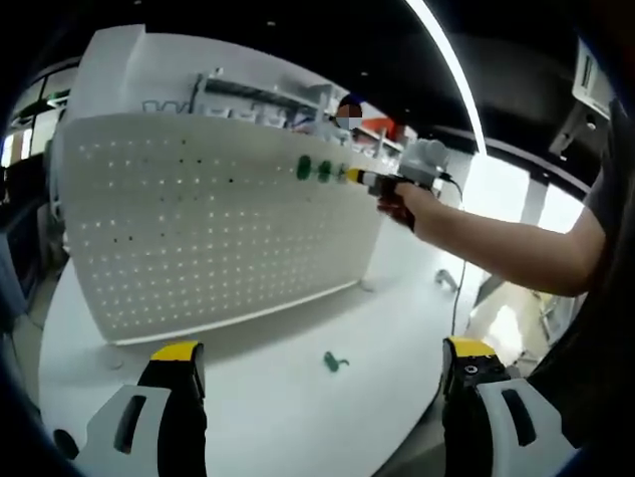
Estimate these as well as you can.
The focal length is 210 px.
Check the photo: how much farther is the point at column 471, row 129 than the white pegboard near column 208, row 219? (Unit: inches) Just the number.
118.7

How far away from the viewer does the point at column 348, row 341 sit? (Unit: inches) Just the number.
16.3

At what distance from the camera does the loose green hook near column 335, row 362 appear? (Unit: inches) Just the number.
13.3

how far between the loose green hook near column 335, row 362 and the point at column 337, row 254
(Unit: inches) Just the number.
10.4

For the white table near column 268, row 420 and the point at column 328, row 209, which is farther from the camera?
point at column 328, row 209

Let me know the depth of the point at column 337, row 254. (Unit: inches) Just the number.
20.9

